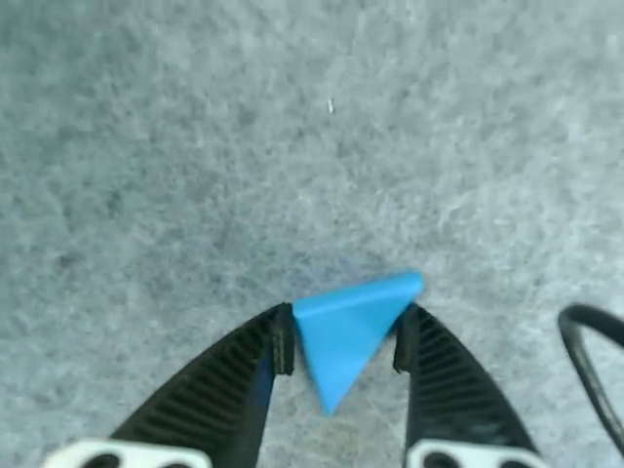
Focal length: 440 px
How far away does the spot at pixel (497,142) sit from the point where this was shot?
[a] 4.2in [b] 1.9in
a

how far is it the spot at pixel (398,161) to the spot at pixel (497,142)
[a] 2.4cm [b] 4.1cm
a

